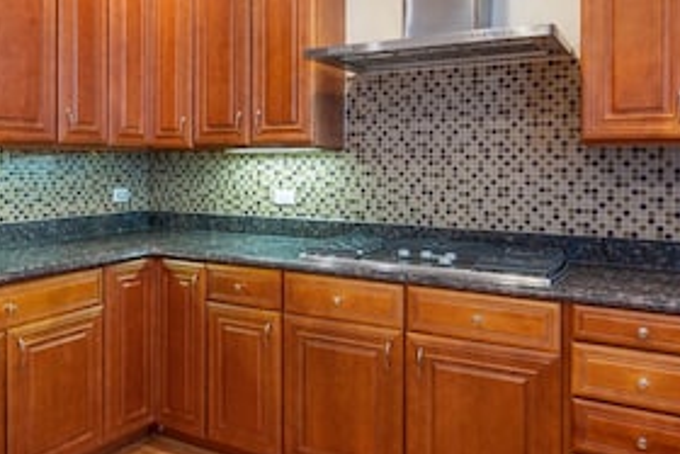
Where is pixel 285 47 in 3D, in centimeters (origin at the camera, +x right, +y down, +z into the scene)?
(-27, -85, 296)

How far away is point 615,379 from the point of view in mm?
2203

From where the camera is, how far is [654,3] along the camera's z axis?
225 cm

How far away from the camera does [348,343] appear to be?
262 centimetres

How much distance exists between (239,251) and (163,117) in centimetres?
87

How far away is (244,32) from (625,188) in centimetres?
178

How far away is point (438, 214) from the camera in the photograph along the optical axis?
3.06 meters

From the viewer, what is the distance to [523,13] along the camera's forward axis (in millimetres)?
2810

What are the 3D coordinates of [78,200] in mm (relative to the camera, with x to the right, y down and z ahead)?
(-1431, -151, 3369)

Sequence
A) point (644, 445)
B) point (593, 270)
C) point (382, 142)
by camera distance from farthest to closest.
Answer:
point (382, 142) → point (593, 270) → point (644, 445)

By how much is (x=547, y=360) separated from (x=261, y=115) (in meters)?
1.62

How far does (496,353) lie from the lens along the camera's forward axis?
2362 mm

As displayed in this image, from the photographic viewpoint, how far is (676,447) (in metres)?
2.14

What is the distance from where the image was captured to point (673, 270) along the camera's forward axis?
8.58ft

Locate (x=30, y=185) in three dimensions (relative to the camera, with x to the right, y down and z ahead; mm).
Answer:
(-1563, -211, 3074)

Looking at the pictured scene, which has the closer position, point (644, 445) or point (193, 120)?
point (644, 445)

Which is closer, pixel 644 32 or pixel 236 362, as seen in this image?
pixel 644 32

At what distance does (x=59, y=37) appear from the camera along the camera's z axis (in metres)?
2.71

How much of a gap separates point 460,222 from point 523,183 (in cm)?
33

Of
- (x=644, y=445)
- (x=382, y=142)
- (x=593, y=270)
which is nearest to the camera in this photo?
(x=644, y=445)

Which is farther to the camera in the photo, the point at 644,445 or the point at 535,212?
the point at 535,212

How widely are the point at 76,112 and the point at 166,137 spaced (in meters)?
0.51

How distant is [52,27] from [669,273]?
2673mm
